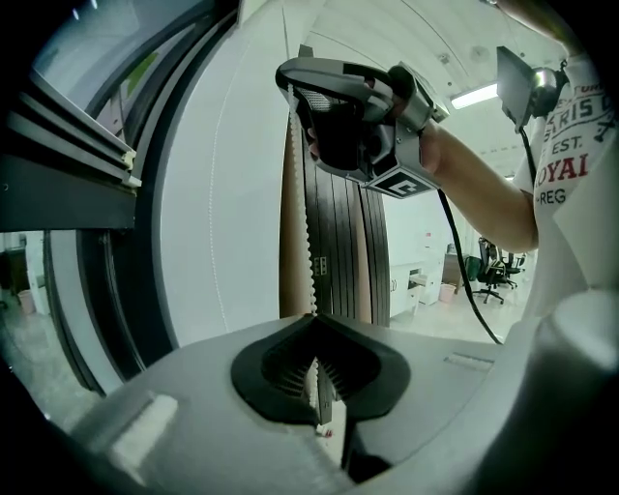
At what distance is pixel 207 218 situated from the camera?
0.248 m

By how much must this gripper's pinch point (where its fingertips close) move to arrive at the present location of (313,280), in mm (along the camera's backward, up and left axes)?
(-281, -43, -1)

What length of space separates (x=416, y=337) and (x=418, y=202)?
2.812m

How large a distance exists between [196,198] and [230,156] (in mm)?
110

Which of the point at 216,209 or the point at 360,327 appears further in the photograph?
the point at 216,209

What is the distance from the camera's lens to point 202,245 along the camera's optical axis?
24.9 centimetres

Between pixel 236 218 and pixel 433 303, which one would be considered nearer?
pixel 236 218

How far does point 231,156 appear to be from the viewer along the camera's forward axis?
0.821ft

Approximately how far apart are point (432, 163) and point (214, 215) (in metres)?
0.349

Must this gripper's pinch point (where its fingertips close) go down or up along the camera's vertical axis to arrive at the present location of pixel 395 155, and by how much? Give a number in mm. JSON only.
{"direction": "up", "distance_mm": 129}

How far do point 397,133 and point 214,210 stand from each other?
1.005 feet

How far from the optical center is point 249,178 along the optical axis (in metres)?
0.269

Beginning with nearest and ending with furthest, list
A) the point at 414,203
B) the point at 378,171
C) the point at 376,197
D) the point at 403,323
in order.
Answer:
1. the point at 378,171
2. the point at 376,197
3. the point at 403,323
4. the point at 414,203

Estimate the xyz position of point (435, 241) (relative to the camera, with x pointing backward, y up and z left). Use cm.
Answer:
(-189.5, 7.1, -198.1)

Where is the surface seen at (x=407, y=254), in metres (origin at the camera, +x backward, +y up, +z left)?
(-2.037, -0.142, -1.520)

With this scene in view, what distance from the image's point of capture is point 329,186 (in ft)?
1.419

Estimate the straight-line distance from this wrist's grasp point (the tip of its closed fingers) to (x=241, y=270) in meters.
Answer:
0.228

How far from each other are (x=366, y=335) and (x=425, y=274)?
6.870ft

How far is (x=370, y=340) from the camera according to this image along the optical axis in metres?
0.066

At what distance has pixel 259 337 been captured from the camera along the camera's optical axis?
2.78 inches

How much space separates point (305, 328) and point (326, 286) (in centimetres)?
33.7

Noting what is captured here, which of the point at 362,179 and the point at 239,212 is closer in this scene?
the point at 362,179

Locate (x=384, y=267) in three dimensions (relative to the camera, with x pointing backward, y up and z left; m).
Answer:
(-0.624, -0.099, -0.339)

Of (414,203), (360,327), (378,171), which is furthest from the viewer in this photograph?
(414,203)

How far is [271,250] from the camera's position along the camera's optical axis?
30.1 centimetres

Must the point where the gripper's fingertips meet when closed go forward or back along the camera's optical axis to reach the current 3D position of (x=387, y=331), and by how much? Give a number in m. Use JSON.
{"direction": "back", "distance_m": 0.038}

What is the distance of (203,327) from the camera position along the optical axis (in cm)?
25.8
